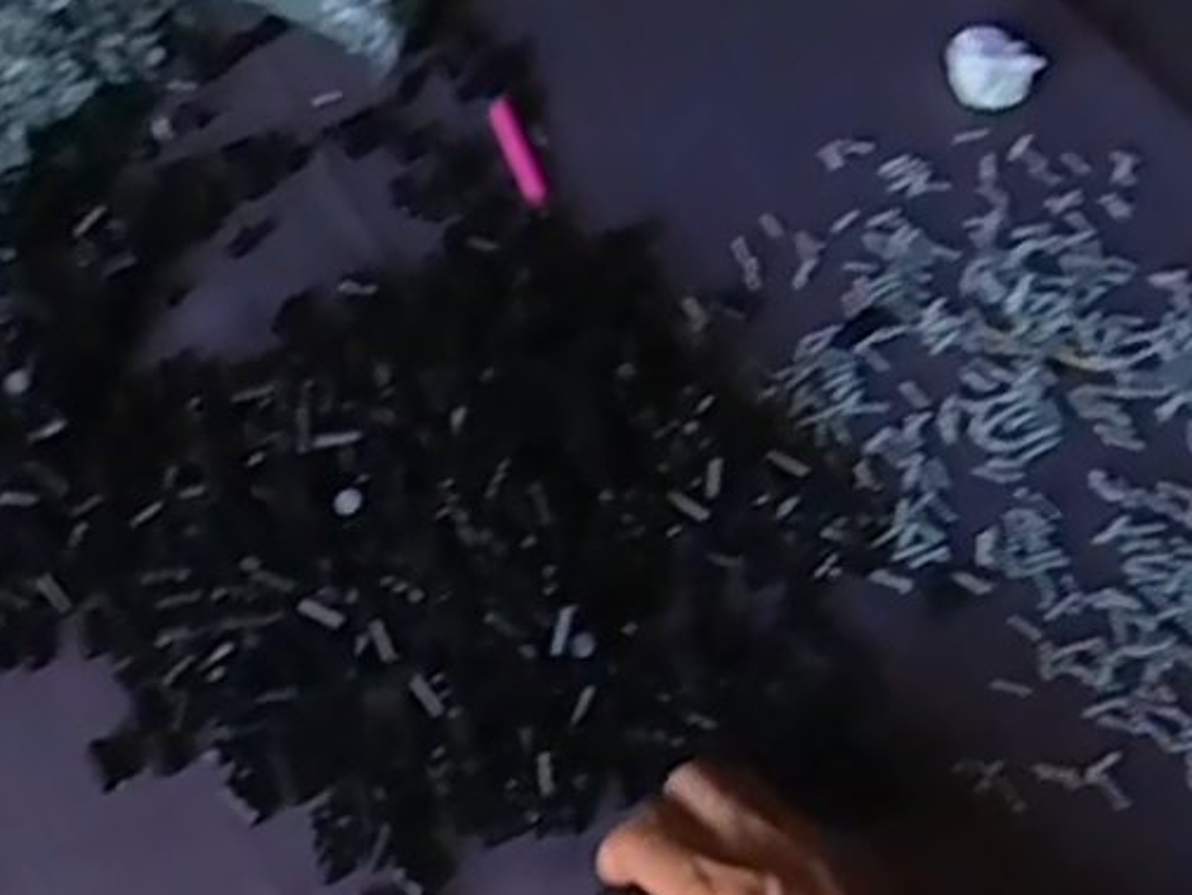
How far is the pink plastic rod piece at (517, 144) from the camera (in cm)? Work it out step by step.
Opposite edges: (492, 100), (541, 205)
Actual size ≈ 5.5 cm
Size in pixels = √((541 - 492)² + (205 - 100)²) = 116 px
Focal length ≈ 1340 px
Depth = focal length × actual size / size in pixels = 1340 × 5.5 / 116 = 63.5 cm
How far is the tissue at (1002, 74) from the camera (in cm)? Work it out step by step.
Opposite edges: (943, 63), (1047, 63)
Actual size ≈ 4.9 cm
Size in pixels = 1047 - 943 = 104 px
Depth = focal length × actual size / size in pixels = 1340 × 4.9 / 104 = 63.1 cm
